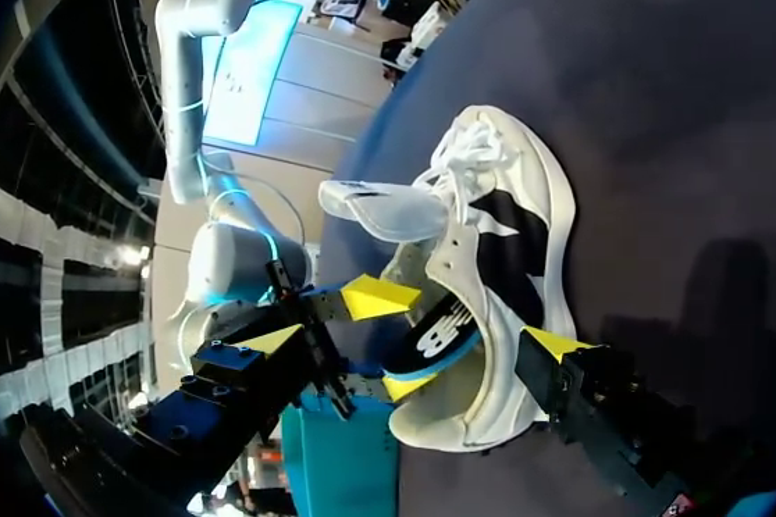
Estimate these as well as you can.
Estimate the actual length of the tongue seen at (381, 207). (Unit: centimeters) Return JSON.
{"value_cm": 7.7}
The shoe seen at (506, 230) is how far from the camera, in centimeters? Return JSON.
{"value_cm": 17.6}
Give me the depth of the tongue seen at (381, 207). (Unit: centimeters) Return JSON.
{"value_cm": 14.8}
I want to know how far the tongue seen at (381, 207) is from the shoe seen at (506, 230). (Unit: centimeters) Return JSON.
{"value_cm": 8.0}
